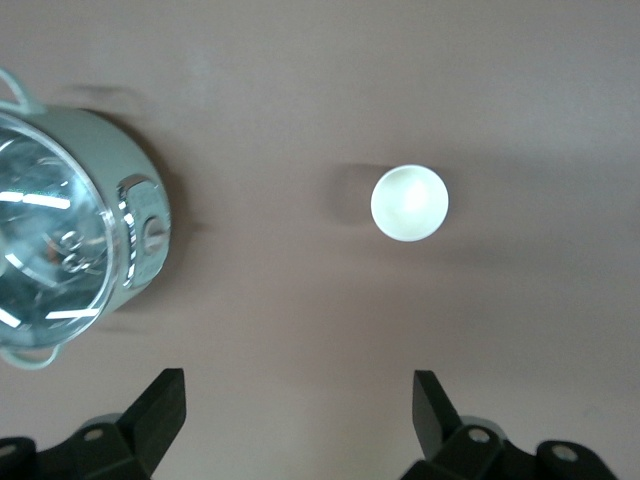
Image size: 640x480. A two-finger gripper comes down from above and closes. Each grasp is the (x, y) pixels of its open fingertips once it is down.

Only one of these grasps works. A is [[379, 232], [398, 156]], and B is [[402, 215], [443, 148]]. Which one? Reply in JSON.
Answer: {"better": "A", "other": "finger_hits_object"}

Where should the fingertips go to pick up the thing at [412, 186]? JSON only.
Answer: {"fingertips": [[373, 224], [437, 170]]}

